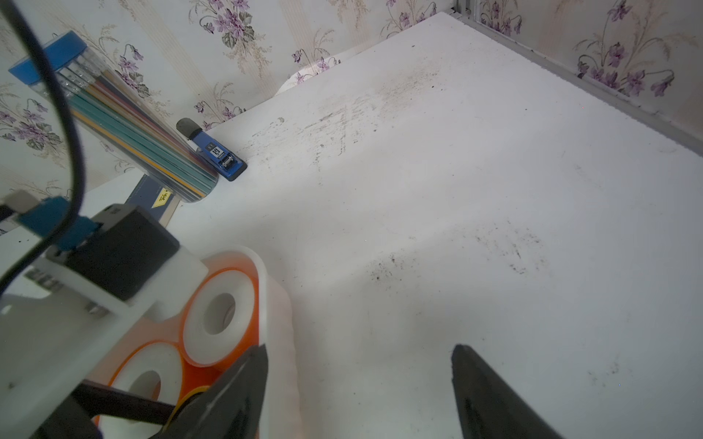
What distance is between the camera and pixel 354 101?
1.310 ft

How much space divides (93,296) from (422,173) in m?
0.267

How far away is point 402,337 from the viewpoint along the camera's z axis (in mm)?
198

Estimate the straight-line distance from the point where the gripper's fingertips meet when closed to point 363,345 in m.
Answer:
0.118

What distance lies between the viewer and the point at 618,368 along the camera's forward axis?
0.152 metres

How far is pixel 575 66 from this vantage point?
0.357 metres

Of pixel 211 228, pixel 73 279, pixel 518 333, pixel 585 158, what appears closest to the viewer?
pixel 73 279

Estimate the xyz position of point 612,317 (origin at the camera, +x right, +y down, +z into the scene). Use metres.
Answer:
(0.174, 0.063, 0.165)

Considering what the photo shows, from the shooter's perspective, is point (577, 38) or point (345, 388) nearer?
point (345, 388)

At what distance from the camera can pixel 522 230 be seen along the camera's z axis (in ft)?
0.699

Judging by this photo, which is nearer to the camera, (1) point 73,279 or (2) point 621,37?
(1) point 73,279

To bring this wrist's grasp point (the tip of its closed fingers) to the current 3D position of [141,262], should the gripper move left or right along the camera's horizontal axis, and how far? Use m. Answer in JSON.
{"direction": "left", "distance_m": 0.092}

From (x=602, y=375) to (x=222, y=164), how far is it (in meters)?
0.446

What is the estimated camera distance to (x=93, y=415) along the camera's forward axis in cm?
12.8

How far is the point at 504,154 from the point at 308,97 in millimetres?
346

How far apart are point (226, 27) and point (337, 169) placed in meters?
0.366

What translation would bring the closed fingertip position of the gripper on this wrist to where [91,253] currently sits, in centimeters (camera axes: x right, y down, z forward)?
(-10.5, -3.8, 0.3)

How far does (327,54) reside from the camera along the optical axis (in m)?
0.526

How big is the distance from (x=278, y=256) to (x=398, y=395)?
0.174m

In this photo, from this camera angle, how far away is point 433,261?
0.729ft

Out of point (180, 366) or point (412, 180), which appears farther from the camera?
point (412, 180)

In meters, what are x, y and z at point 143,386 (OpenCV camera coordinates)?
(-0.163, 0.122, 0.191)

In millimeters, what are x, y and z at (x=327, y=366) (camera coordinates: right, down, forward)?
(-22, 114, 203)

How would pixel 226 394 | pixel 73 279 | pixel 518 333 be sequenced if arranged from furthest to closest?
pixel 518 333, pixel 73 279, pixel 226 394

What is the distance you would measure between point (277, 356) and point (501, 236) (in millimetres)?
202

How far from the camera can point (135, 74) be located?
463mm

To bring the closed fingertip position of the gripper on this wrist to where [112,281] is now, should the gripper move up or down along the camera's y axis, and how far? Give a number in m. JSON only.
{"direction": "up", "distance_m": 0.027}
